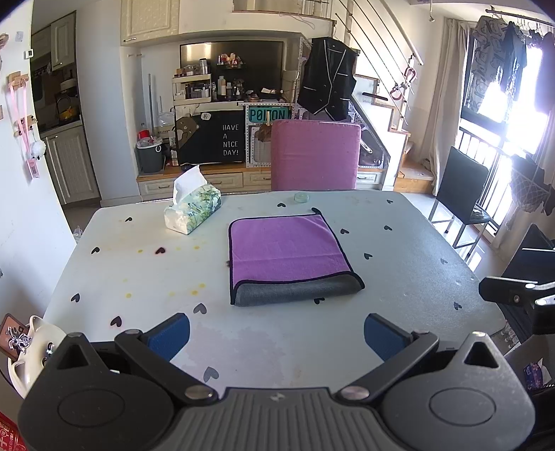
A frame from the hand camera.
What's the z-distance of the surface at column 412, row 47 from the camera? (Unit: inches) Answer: about 71.4in
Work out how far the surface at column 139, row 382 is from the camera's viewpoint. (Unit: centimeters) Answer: about 5.6cm
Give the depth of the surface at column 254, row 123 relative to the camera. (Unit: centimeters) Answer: about 210.2cm
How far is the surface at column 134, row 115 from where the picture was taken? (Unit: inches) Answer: about 79.1in
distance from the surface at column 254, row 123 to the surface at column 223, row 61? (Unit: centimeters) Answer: about 61.7cm
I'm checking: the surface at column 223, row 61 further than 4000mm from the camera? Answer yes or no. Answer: no
